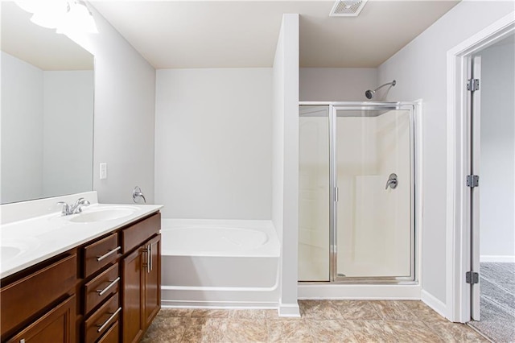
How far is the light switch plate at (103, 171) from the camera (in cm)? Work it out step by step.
Edges: (103, 162), (102, 179)
Real size ≈ 13.8 cm
Apparent size = √((103 − 102)² + (179 − 162)²) = 17 px
Focal length ≈ 260 px
Distance = focal length × real size / apparent size = 260 × 13.8 / 17 = 211.1 cm
